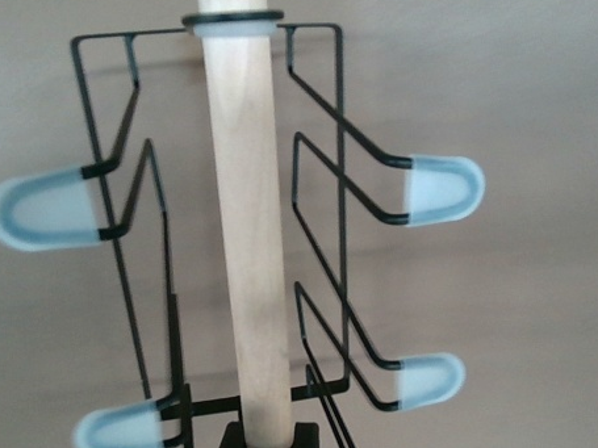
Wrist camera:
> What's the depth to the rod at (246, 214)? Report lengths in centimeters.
~11.4 cm
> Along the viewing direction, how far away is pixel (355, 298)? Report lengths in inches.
~14.6 in
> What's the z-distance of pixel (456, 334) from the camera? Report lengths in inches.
~15.0 in
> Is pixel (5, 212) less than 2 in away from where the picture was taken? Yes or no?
No
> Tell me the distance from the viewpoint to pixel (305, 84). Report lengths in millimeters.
~331 mm
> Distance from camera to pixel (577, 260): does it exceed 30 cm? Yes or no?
Yes
